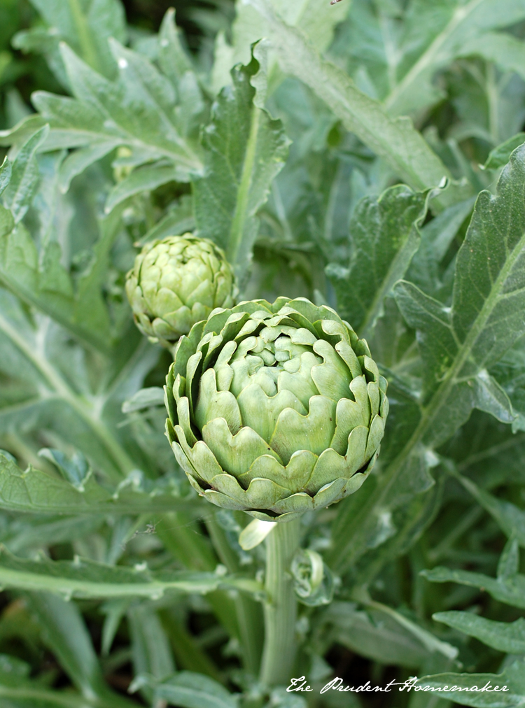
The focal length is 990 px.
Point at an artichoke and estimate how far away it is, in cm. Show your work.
Pixel: (276, 408)
Edge pixels: (182, 338), (365, 476)
Apparent size = √((365 − 182)² + (476 − 338)²) = 229 px
Real size ≈ 9.9 cm
Depth = focal length × real size ÷ apparent size = 990 × 9.9 ÷ 229 = 42.8 cm
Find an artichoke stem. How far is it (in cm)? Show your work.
Pixel: (281, 605)
Edge pixels: (276, 685), (283, 523)
Apparent size = √((283 − 276)² + (685 − 523)²) = 162 px
Real size ≈ 8.9 cm
Depth = focal length × real size ÷ apparent size = 990 × 8.9 ÷ 162 = 54.4 cm
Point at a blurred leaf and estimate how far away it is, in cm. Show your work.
Pixel: (238, 170)
Edge pixels: (238, 276), (253, 59)
Apparent size = √((253 − 238)² + (276 − 59)²) = 218 px
Real size ≈ 11.9 cm
Depth = focal length × real size ÷ apparent size = 990 × 11.9 ÷ 218 = 54.0 cm
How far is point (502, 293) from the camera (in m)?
0.492
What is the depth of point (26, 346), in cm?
69.4
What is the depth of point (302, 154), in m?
0.681
